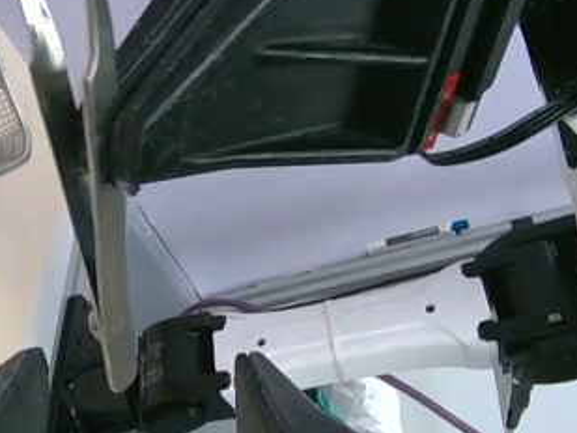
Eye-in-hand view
depth reading for the spot at x=406, y=101 = 7.0 inches
more remote of the spot at x=294, y=41 and the spot at x=75, y=419 = the spot at x=75, y=419
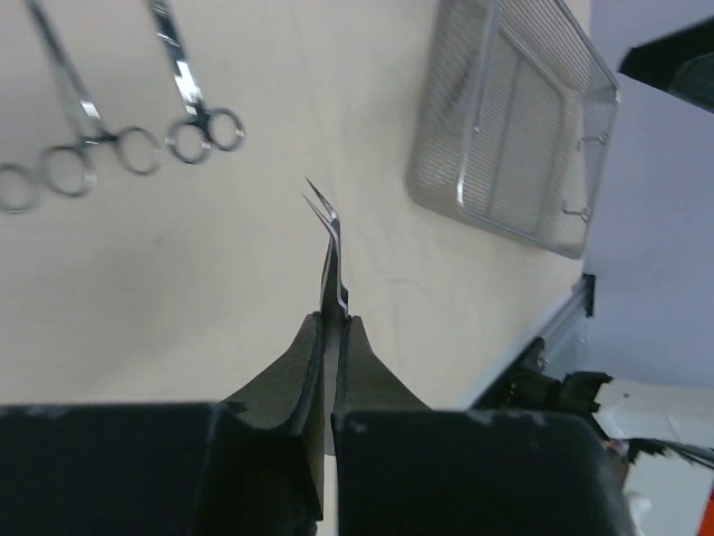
depth reading for the spot at x=329, y=331 = 5.1 inches
more remote of the spot at x=235, y=333 and the spot at x=668, y=419 = the spot at x=668, y=419
